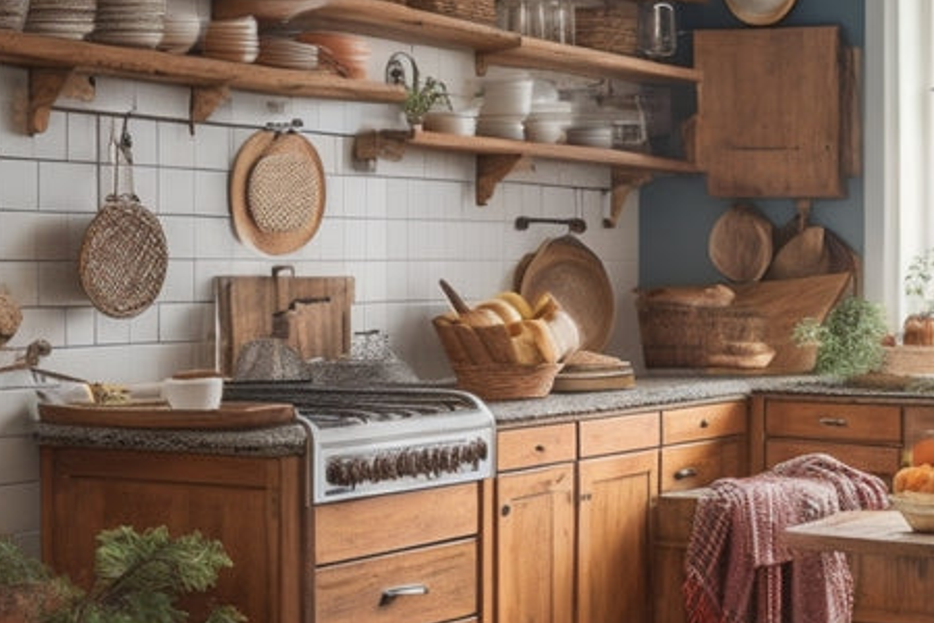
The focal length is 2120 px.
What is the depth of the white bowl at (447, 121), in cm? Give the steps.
Endpoints: (423, 122), (476, 123)
Real span ≈ 15.6 cm
Span in pixels = √((476 − 423)² + (123 − 122)²) = 53 px
Depth = focal length × real span ÷ span in pixels = 2120 × 15.6 ÷ 53 = 624.0 cm
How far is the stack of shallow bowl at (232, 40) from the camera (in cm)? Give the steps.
Endpoints: (198, 42), (259, 42)
Real span ≈ 15.4 cm
Span in pixels = 259 − 198 = 61 px
Depth = focal length × real span ÷ span in pixels = 2120 × 15.4 ÷ 61 = 535.2 cm
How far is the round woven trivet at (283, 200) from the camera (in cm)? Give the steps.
Endpoints: (277, 130), (277, 256)
Real span ≈ 34.3 cm
Span in pixels = 256 − 130 = 126 px
Depth = focal length × real span ÷ span in pixels = 2120 × 34.3 ÷ 126 = 577.1 cm
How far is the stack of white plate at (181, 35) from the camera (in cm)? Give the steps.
Endpoints: (162, 32), (201, 32)
Real span ≈ 9.5 cm
Span in pixels = 201 − 162 = 39 px
Depth = focal length × real span ÷ span in pixels = 2120 × 9.5 ÷ 39 = 516.4 cm
